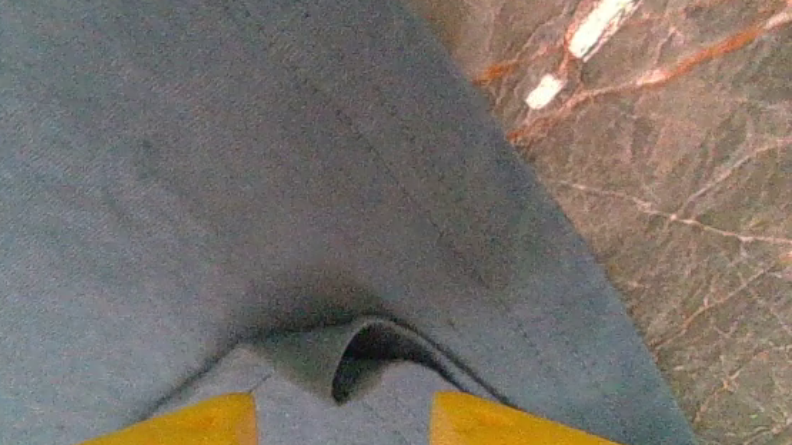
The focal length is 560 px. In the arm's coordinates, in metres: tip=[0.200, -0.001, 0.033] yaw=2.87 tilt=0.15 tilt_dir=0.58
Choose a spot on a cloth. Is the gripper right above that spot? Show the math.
Cloth: pixel (181, 137)
Going straight down, the gripper lands at: (350, 357)
Error right in the picture ≈ -0.028 m
Error up in the picture ≈ 0.041 m
Picture right, in the arm's axes = (cos(yaw), sin(yaw)) = (cos(2.87), sin(2.87)) = (-0.963, 0.268)
Picture up, in the arm's axes = (-sin(yaw), cos(yaw)) = (-0.268, -0.963)
Move = error right × picture right + error up × picture up = -0.028 × (-0.963, 0.268) + 0.041 × (-0.268, -0.963) = (0.016, -0.047) m
New position = tip + move = (0.200, -0.001) + (0.016, -0.047) = (0.216, -0.048) m
Distance to move = √(0.016² + (-0.047)²) = 0.050 m
Lined up (within 0.02 m)? 0.050 ≥ 0.02, so no
